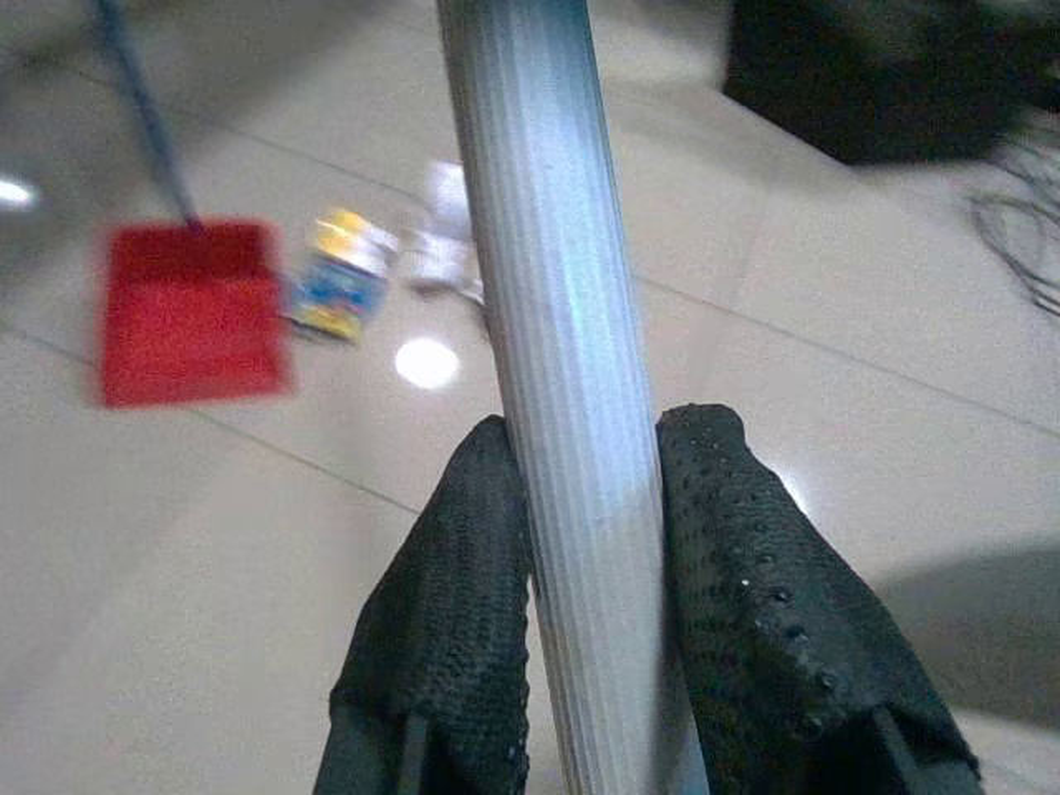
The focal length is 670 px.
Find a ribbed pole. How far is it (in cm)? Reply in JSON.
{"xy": [565, 327], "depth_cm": 8.7}
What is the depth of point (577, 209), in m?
0.087
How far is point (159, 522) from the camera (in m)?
0.857
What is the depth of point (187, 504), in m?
0.874
